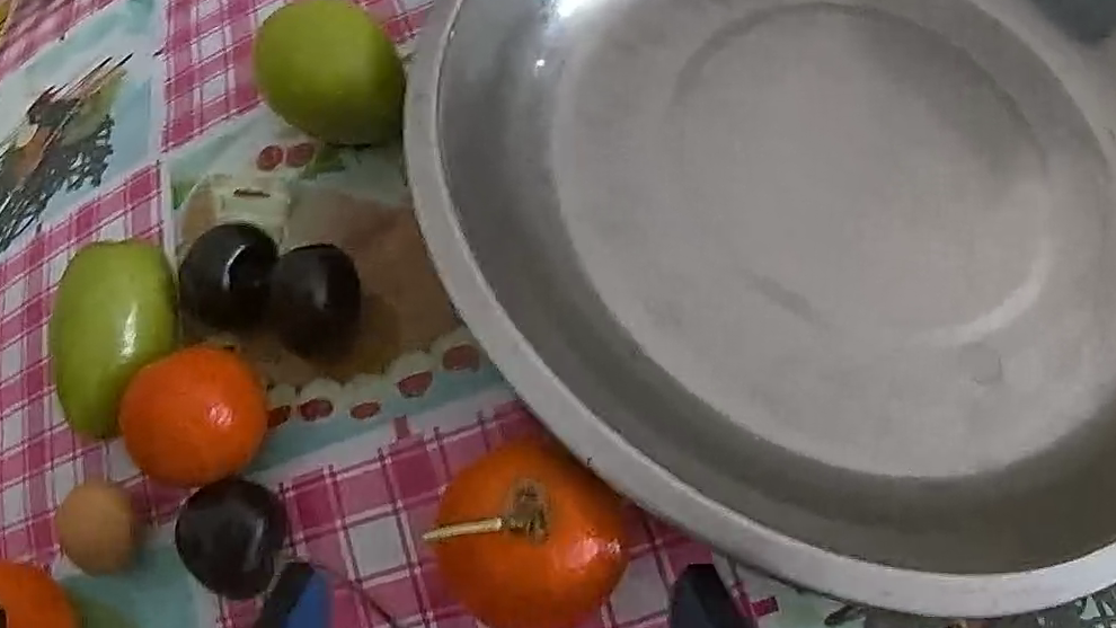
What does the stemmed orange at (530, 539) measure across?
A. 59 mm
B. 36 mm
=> B
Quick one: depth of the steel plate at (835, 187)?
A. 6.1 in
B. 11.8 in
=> A
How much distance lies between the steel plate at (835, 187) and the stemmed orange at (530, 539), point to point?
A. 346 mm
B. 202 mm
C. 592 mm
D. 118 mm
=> D
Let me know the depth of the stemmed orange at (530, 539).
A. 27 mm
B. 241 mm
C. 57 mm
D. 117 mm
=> D
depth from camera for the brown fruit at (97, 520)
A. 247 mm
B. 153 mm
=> B
